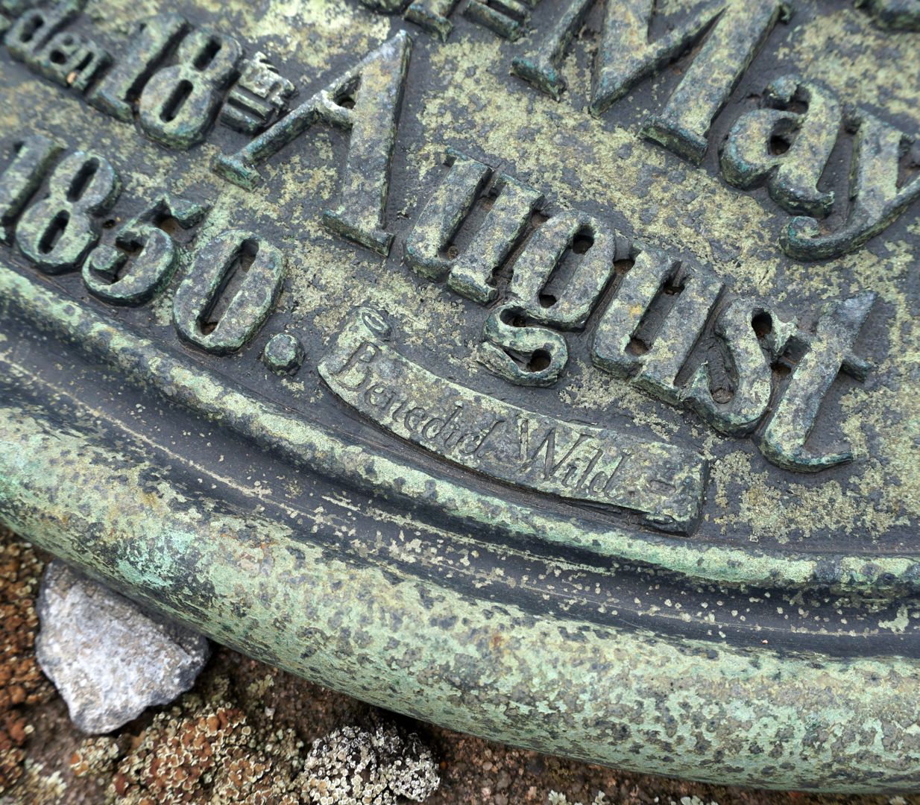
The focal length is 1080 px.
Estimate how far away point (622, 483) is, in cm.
16.4
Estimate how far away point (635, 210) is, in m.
0.18
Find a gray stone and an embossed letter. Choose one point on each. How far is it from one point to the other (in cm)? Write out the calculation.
Gray stone: at (110, 651), depth ~ 18.7 cm
Embossed letter: at (367, 147), depth ~ 18.2 cm
Difference in the image plane ~ 9.7 cm
Depth difference = 18.7 - 18.2 = 0.5 cm
Total distance = sqrt(difference in the image plane**2 + depth difference**2) = sqrt(9.7**2 + 0.5**2) = 9.7 cm
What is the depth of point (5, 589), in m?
0.20
